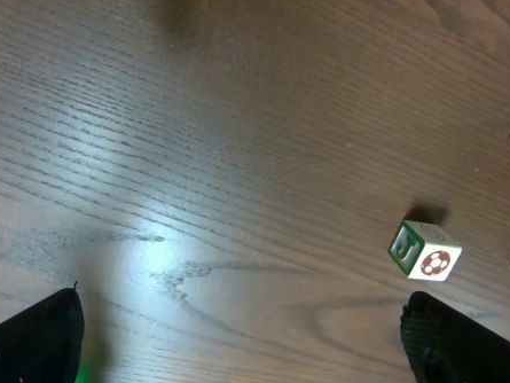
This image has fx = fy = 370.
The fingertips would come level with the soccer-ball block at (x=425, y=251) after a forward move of 12.6 cm.
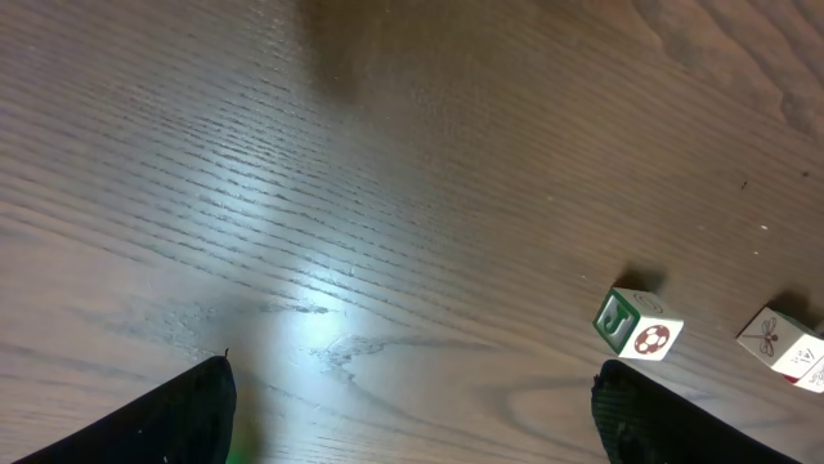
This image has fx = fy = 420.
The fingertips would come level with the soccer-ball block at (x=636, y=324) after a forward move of 11.1 cm.
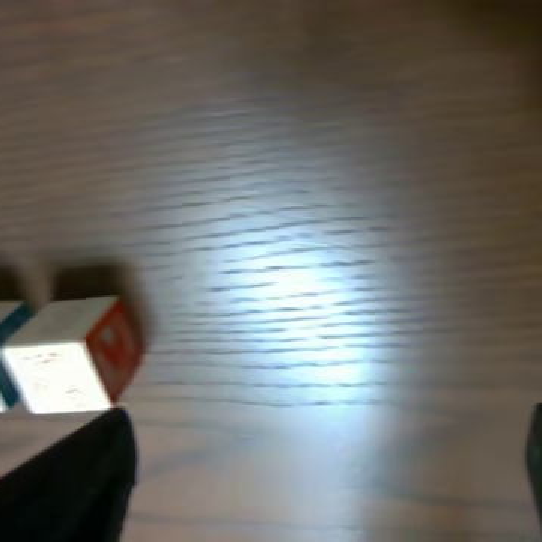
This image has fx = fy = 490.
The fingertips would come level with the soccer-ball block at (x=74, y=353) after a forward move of 6.1 cm.
